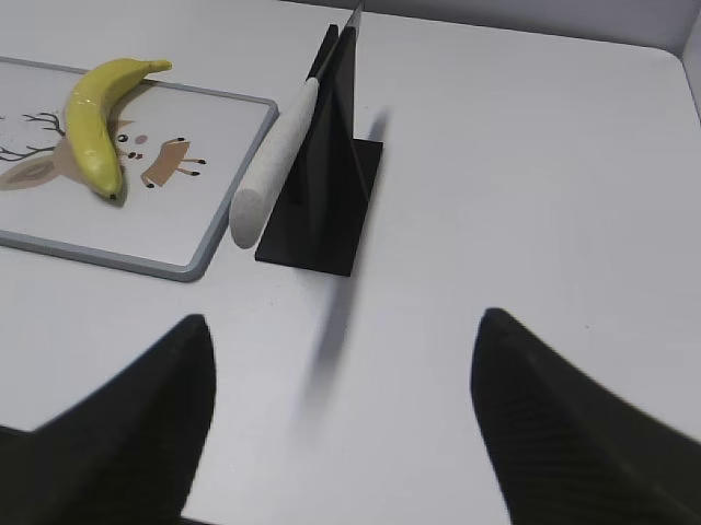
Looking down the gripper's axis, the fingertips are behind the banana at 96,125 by 37.0 centimeters.
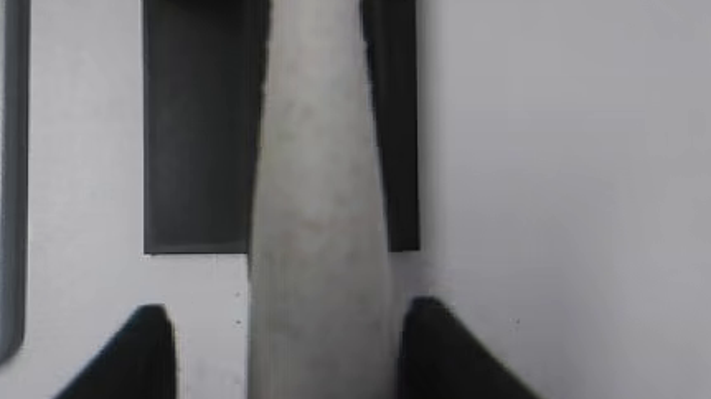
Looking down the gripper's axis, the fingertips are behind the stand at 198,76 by 12.3 centimeters.
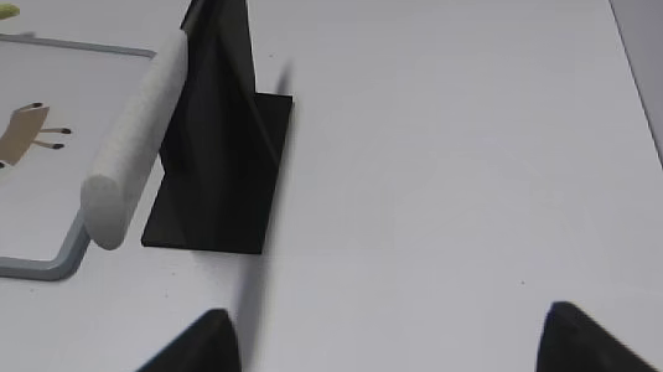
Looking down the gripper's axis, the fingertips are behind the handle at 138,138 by 16.2 centimeters.
